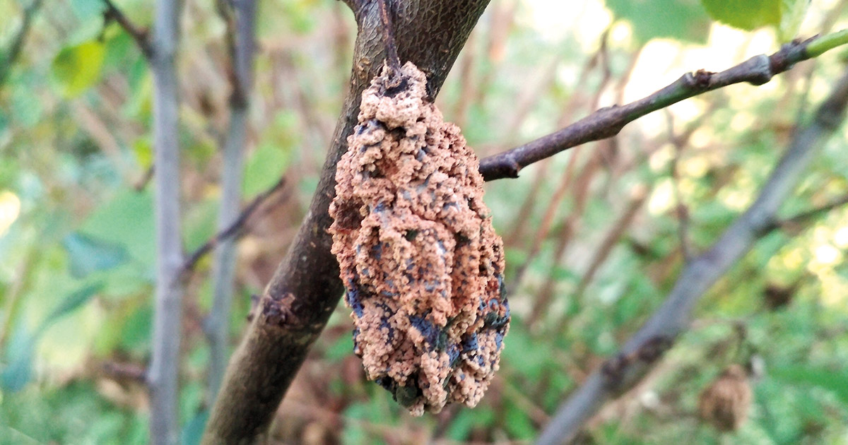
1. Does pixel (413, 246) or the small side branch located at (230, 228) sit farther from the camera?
The small side branch located at (230, 228), I'd say.
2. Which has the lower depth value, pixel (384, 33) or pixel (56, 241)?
Pixel (384, 33), I think.
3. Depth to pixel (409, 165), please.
Somewhere near 0.104 m.
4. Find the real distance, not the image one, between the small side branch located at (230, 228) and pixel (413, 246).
Around 0.095 m, point to point.
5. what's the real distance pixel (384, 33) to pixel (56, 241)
Best guess: 0.207 m.
